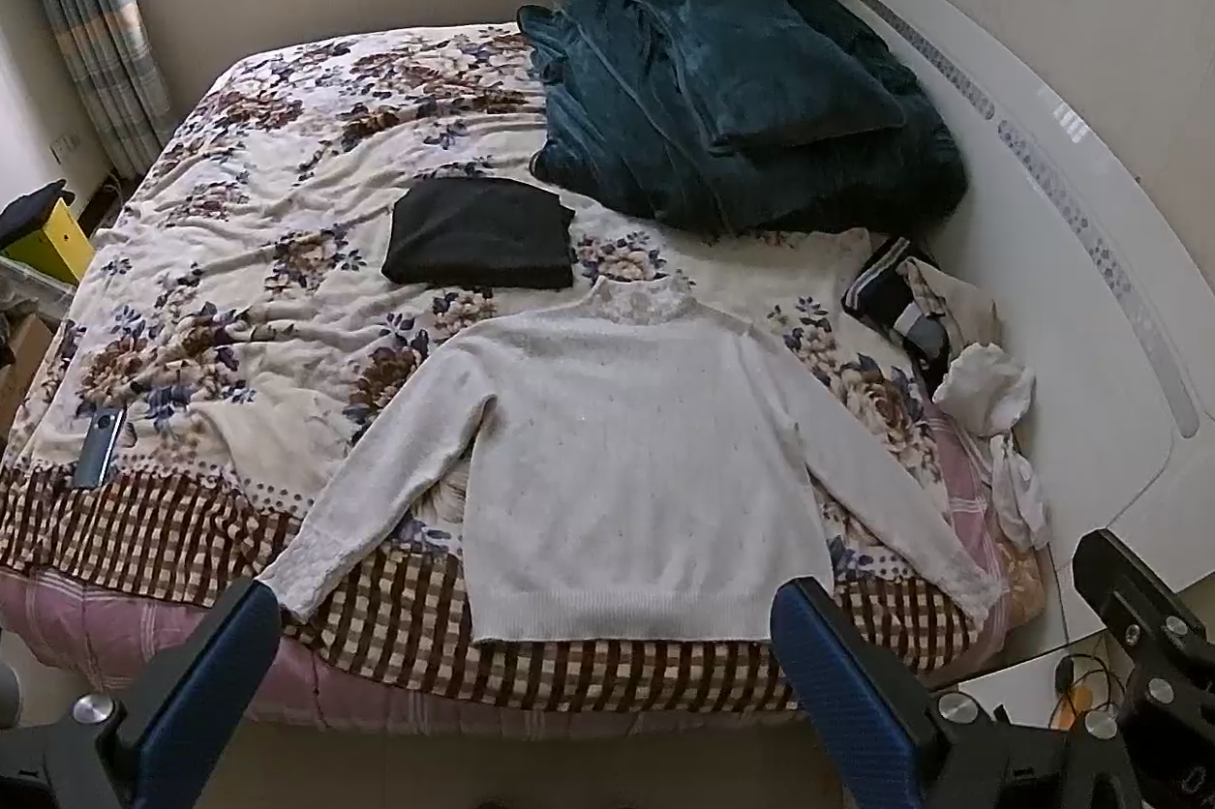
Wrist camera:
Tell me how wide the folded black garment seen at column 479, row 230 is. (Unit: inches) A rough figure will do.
12 inches

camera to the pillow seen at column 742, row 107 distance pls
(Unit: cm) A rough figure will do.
91 centimetres

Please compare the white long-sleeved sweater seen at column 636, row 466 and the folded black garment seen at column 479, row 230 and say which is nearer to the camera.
the white long-sleeved sweater

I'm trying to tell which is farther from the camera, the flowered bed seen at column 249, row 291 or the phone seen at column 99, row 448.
the flowered bed

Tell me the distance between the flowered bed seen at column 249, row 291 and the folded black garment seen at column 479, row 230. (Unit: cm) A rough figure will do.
42 centimetres

